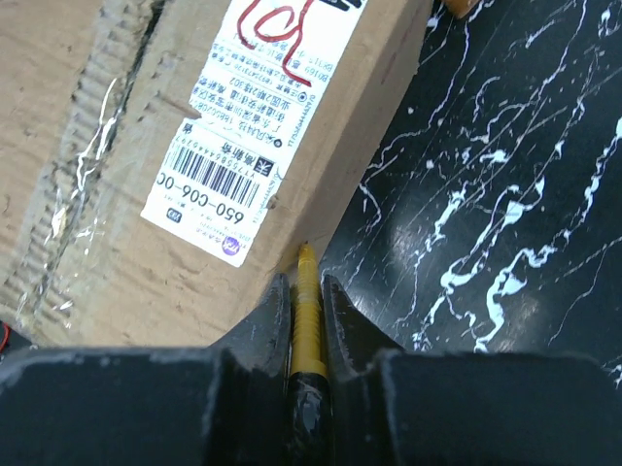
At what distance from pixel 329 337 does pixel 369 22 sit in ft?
0.409

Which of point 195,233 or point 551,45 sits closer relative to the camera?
point 195,233

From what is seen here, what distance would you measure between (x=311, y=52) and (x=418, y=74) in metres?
0.204

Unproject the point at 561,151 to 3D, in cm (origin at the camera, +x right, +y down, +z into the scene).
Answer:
(20.1, -7.0, 30.8)

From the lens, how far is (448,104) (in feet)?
1.047

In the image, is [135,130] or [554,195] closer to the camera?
[135,130]

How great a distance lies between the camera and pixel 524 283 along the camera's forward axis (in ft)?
1.050

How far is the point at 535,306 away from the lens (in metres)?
0.320

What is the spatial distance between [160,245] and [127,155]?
0.042 meters

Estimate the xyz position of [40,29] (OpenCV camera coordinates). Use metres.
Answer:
(-0.122, -0.093, 0.168)

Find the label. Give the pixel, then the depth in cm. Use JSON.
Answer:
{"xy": [258, 126], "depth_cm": 15.5}

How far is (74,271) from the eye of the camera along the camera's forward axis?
173 mm

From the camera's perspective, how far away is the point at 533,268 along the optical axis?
31.8 cm

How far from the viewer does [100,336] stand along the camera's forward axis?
17.3cm

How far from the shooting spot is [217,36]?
0.156 m

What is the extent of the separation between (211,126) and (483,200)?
0.247 m

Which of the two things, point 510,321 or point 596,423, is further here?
point 510,321

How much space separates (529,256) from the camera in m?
0.318
